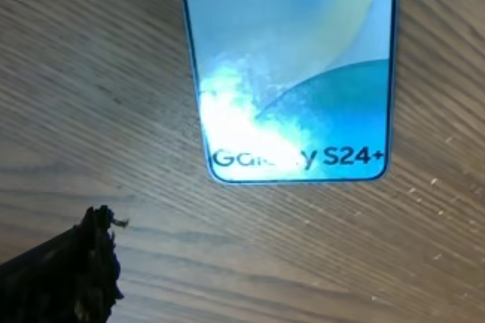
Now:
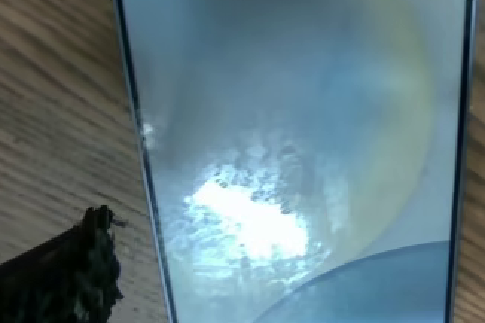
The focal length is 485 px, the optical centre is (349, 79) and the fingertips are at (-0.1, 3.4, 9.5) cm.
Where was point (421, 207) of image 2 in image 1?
[367, 34]
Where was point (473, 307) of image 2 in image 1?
[409, 117]
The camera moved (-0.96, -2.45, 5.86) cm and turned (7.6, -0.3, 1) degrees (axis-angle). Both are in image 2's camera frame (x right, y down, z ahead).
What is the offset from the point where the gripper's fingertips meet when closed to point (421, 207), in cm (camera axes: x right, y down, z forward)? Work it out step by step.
In image 1: (367, 34)
Lens distortion: small
Without the rotation = (367, 34) rotated by (-7.6, 0.3, -1) degrees = (369, 98)
Disparity in y = 98 - 207 = -109 px
Pixels from centre = 98 - 79 = 19 px
Depth = (focal length * move down - pixels from centre * move ahead) / disparity = (485 * (-2.45) - 19 * 5.86) / (-109) = (-1188.25 - 111.34) / (-109) = -1299.59 / (-109) = 11.9 cm
Right of the camera = (x - centre x) * depth / focal length = (421 - 349) * 11.9 / 485 = 1.8 cm
Down from the camera = (y - centre y) * depth / focal length = (207 - 79) * 11.9 / 485 = 3.1 cm
From the fingertips = (right, down, depth) - fingertips = (1.8, 3.1, 11.9) - (-0.1, 3.4, 9.5) = (1.9, -0.3, 2.4) cm
If I closed now, would that point be between the fingertips? no
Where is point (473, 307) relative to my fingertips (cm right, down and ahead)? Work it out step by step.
In image 1: (409, 117)
Lens distortion: small
Without the rotation = (409, 117) rotated by (-7.6, 0.3, -1) degrees = (414, 182)
Disparity in y = 182 - 307 = -125 px
Pixels from centre = 182 - 79 = 103 px
Depth = (focal length * move down - pixels from centre * move ahead) / disparity = (485 * (-2.45) - 103 * 5.86) / (-125) = (-1188.25 - 603.58) / (-125) = -1791.83 / (-125) = 14.3 cm
Right of the camera = (x - centre x) * depth / focal length = (473 - 349) * 14.3 / 485 = 3.7 cm
Down from the camera = (y - centre y) * depth / focal length = (307 - 79) * 14.3 / 485 = 6.7 cm
From the fingertips = (right, down, depth) - fingertips = (3.7, 6.7, 14.3) - (-0.1, 3.4, 9.5) = (3.8, 3.3, 4.8) cm
If I closed now, would that point be between the fingertips? no
